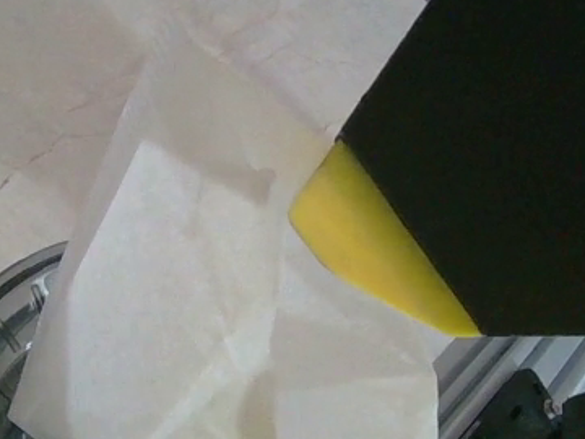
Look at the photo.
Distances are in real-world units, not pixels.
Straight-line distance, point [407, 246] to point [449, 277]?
Straight line: 0.7 cm.
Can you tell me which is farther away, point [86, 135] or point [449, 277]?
That's point [86, 135].
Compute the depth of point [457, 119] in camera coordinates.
Point [457, 119] sits about 7.7 cm away.
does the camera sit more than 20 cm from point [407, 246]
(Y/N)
N
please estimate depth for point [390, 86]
Maybe 7.8 cm.
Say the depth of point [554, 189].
Depth: 7.6 cm.
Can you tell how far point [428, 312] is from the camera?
Looks like 9.4 cm.
